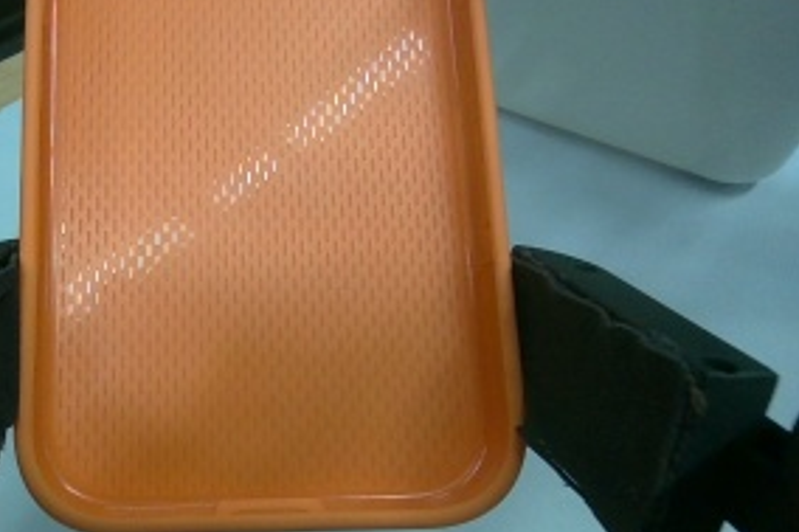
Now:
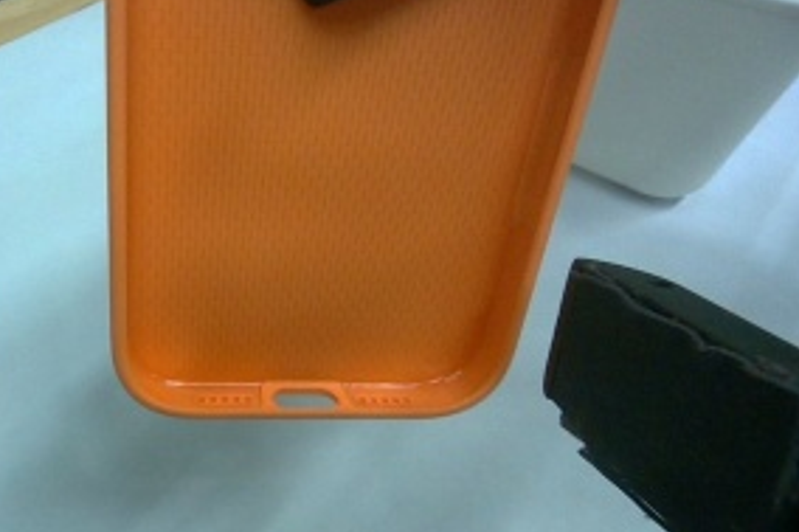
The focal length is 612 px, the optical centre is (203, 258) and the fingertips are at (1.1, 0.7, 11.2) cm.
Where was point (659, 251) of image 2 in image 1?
[728, 244]
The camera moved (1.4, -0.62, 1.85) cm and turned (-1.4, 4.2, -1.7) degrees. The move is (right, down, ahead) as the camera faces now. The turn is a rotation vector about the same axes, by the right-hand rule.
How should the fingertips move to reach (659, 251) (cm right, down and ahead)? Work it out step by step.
Same point in image 1: (728, 244)
Lens distortion: small
Without the rotation = (728, 244) rotated by (1.4, -4.2, 1.7) degrees = (655, 244)
Disparity in y = 244 - 251 = -7 px, too small to triangulate
Depth ≈ 25.2 cm
Right of the camera ≈ 19.0 cm
Down from the camera ≈ -0.3 cm
Offset = (right, down, depth) - fingertips = (19.0, -0.3, 25.2) - (1.1, 0.7, 11.2) = (17.9, -1.0, 14.0) cm
Between the fingers? no
